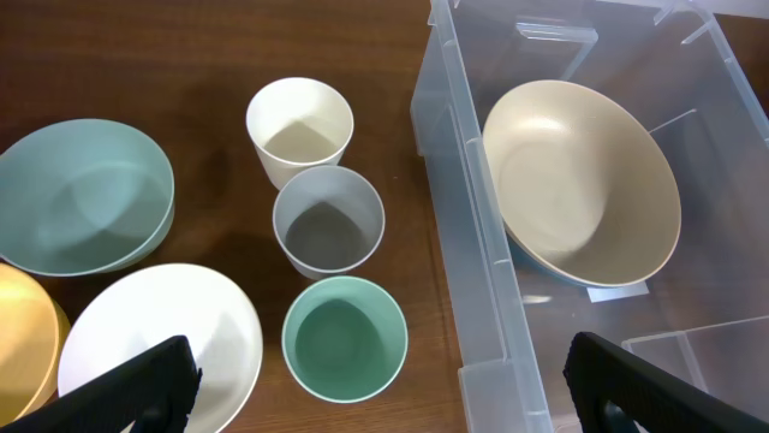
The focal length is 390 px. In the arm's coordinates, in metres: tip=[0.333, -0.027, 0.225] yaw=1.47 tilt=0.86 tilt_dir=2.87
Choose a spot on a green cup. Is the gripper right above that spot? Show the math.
Green cup: at (345, 334)
Spot straight below the gripper: (326, 370)
Offset right in the picture: about 0.014 m
Offset up in the picture: about 0.028 m
Picture right, in the arm's axes = (cos(yaw), sin(yaw)) = (cos(1.47), sin(1.47)) = (0.101, 0.995)
Picture up, in the arm's axes = (-sin(yaw), cos(yaw)) = (-0.995, 0.101)
Move = offset right * picture right + offset up * picture up = 0.014 * (0.101, 0.995) + 0.028 * (-0.995, 0.101) = (-0.026, 0.017) m
Goal = tip + move = (0.333, -0.027) + (-0.026, 0.017) = (0.307, -0.010) m
Length of the move = sqrt((-0.026)^2 + 0.017^2) = 0.031 m
Lined up (within 0.02 m)? 0.031 >= 0.02, so no
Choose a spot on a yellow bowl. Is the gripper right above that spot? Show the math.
Yellow bowl: at (33, 319)
Spot straight below the gripper: (326, 370)
Offset right in the picture: about -0.209 m
Offset up in the picture: about 0.031 m
Picture right, in the arm's axes = (cos(yaw), sin(yaw)) = (cos(1.47), sin(1.47)) = (0.101, 0.995)
Picture up, in the arm's axes = (-sin(yaw), cos(yaw)) = (-0.995, 0.101)
Move = offset right * picture right + offset up * picture up = -0.209 * (0.101, 0.995) + 0.031 * (-0.995, 0.101) = (-0.052, -0.205) m
Goal = tip + move = (0.333, -0.027) + (-0.052, -0.205) = (0.281, -0.232) m
Length of the move = sqrt((-0.052)^2 + (-0.205)^2) = 0.211 m
Lined up (within 0.02 m)? 0.211 >= 0.02, so no
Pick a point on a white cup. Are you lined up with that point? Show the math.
White cup: at (300, 124)
Spot straight below the gripper: (326, 370)
Offset right in the picture: about -0.037 m
Offset up in the picture: about 0.202 m
Picture right, in the arm's axes = (cos(yaw), sin(yaw)) = (cos(1.47), sin(1.47)) = (0.101, 0.995)
Picture up, in the arm's axes = (-sin(yaw), cos(yaw)) = (-0.995, 0.101)
Move = offset right * picture right + offset up * picture up = -0.037 * (0.101, 0.995) + 0.202 * (-0.995, 0.101) = (-0.205, -0.016) m
Goal = tip + move = (0.333, -0.027) + (-0.205, -0.016) = (0.128, -0.043) m
Length of the move = sqrt((-0.205)^2 + (-0.016)^2) = 0.206 m
Lined up (within 0.02 m)? 0.206 >= 0.02, so no
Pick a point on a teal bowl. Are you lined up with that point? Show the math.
Teal bowl: at (87, 175)
Spot straight below the gripper: (326, 370)
Offset right in the picture: about -0.205 m
Offset up in the picture: about 0.146 m
Picture right, in the arm's axes = (cos(yaw), sin(yaw)) = (cos(1.47), sin(1.47)) = (0.101, 0.995)
Picture up, in the arm's axes = (-sin(yaw), cos(yaw)) = (-0.995, 0.101)
Move = offset right * picture right + offset up * picture up = -0.205 * (0.101, 0.995) + 0.146 * (-0.995, 0.101) = (-0.166, -0.189) m
Goal = tip + move = (0.333, -0.027) + (-0.166, -0.189) = (0.167, -0.216) m
Length of the move = sqrt((-0.166)^2 + (-0.189)^2) = 0.252 m
Lined up (within 0.02 m)? 0.252 >= 0.02, so no
